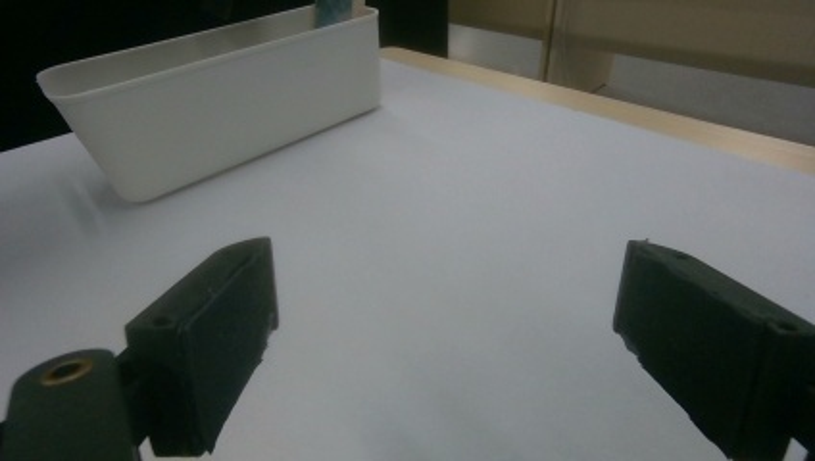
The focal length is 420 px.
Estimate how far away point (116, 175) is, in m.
0.314
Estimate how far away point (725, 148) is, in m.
0.378
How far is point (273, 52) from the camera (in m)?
0.343
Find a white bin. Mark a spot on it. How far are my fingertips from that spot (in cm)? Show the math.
Where the fingertips would meet: pixel (439, 254), depth ≈ 11.2 cm
White bin: pixel (179, 106), depth ≈ 31.4 cm
Forward = object depth - fingertip depth = 31.4 - 11.2 = 20.2 cm
Right of the fingertips ≈ -18.1 cm
Down from the fingertips ≈ -10.0 cm
Distance = √(forward² + right² + down²) = √(20.2² + (-18.1)² + (-10.0)²) = 28.9 cm
